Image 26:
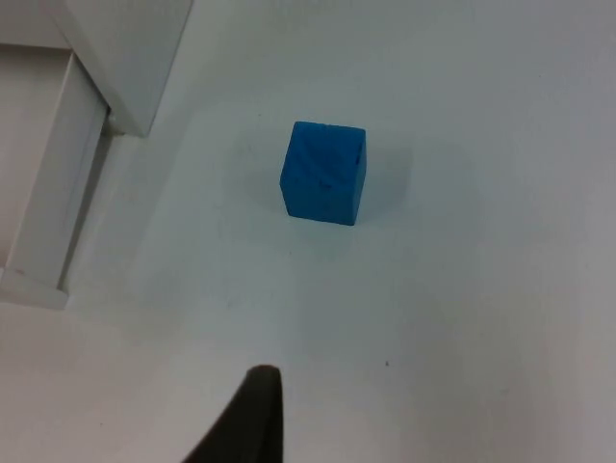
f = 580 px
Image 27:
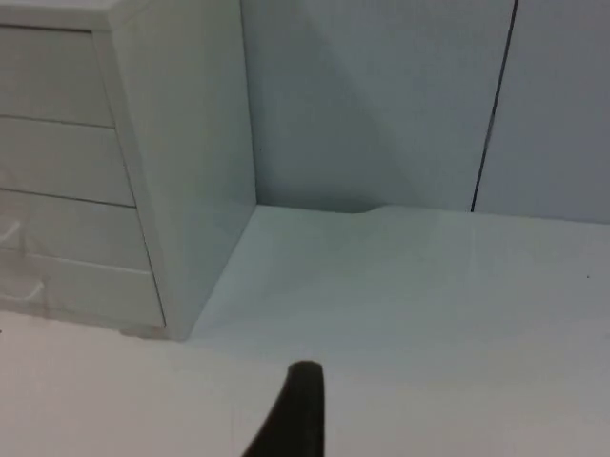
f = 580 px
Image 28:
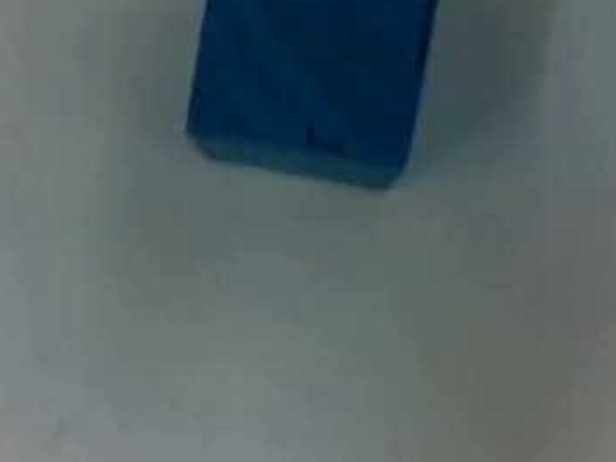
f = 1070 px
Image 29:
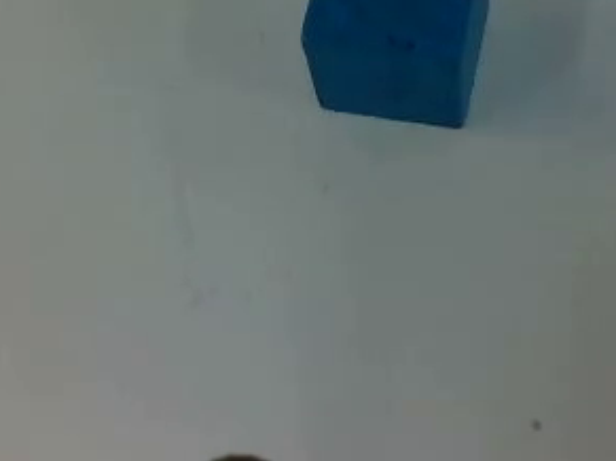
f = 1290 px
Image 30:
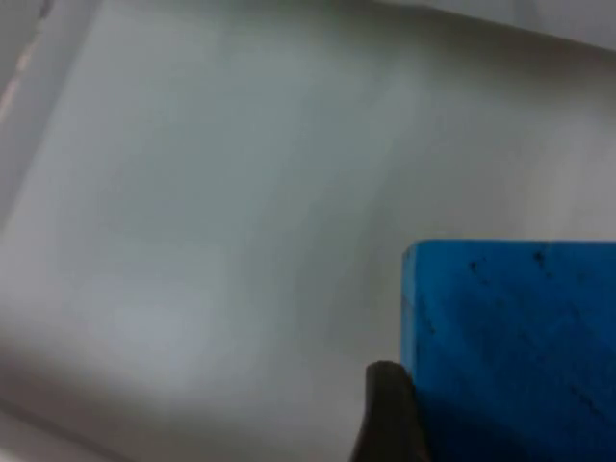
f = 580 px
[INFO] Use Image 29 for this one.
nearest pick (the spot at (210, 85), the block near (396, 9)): block near (396, 9)
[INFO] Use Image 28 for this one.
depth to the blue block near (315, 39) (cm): 22.8
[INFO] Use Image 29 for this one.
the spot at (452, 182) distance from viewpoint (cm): 41.8
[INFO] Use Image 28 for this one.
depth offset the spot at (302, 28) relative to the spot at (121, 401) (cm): -4.7
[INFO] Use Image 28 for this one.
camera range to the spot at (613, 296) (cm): 28.0
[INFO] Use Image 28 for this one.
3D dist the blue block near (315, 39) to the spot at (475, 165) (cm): 7.2
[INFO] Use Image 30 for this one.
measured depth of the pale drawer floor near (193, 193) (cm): 25.5
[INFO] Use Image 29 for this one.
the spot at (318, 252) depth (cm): 41.5
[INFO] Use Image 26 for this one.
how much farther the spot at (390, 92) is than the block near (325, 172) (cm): 8.8
